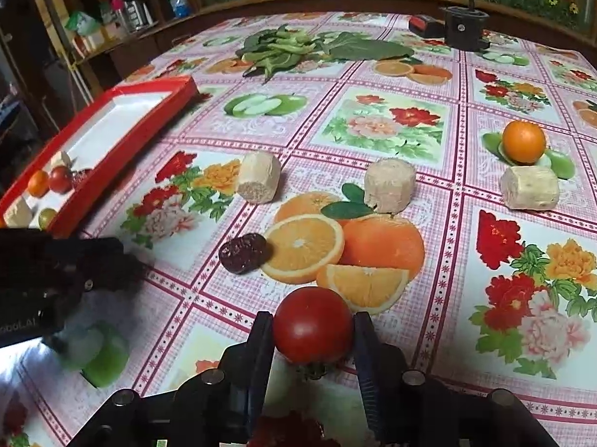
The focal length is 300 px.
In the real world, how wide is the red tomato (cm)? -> about 3.0 centimeters
